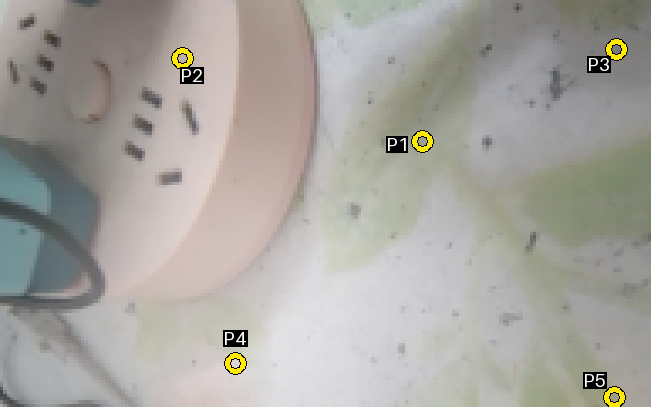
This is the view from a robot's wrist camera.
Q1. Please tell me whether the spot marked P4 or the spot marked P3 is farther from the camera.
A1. the spot marked P4

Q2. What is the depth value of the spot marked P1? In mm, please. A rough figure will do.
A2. approximately 124 mm

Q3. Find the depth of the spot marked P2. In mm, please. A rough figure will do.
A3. approximately 127 mm

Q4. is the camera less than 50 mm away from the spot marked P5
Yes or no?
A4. no

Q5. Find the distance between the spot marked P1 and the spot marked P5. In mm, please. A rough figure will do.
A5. approximately 64 mm

